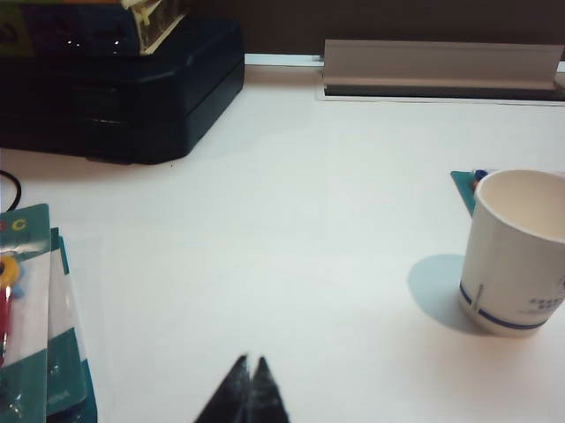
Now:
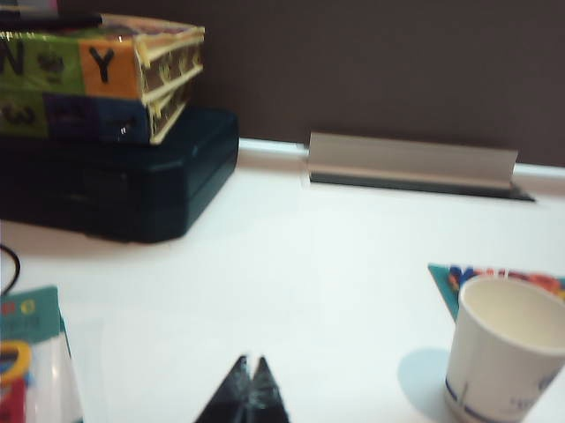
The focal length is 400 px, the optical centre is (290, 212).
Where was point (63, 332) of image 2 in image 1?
[58, 249]
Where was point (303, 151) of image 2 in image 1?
[318, 63]
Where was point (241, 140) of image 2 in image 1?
[250, 55]
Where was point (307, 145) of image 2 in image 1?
[322, 56]
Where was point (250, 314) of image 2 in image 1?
[253, 227]
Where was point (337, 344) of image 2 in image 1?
[344, 253]
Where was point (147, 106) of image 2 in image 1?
[131, 10]
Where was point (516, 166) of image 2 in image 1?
[560, 64]
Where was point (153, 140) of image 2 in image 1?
[143, 51]
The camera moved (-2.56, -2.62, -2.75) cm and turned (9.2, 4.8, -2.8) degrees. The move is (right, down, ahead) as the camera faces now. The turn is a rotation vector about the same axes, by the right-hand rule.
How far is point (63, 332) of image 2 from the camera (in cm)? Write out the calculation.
Same point in image 1: (58, 249)
Lens distortion: small
With the camera's turn undone = (58, 249) rotated by (-9.2, -4.8, 2.8) degrees = (0, 306)
Parallax in x = 0 - 63 = -63 px
Pixels from centre = 0 - 290 = -290 px
Depth = (focal length · move right - pixels from centre · move ahead) / parallax = (400 · (-2.56) - (-290) · (-2.75)) / (-63) = (-1024 - 797.5) / (-63) = -1821.5 / (-63) = 28.9 cm
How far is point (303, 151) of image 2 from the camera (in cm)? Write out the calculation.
Same point in image 1: (318, 63)
Lens distortion: small
With the camera's turn undone = (318, 63) rotated by (-9.2, -4.8, 2.8) degrees = (289, 134)
Parallax in y = 134 - 151 = -17 px
Pixels from centre = 134 - 212 = -78 px
Depth = (focal length · move down - pixels from centre · move ahead) / parallax = (400 · (-2.62) - (-78) · (-2.75)) / (-17) = (-1048 - 214.5) / (-17) = -1262.5 / (-17) = 74.3 cm
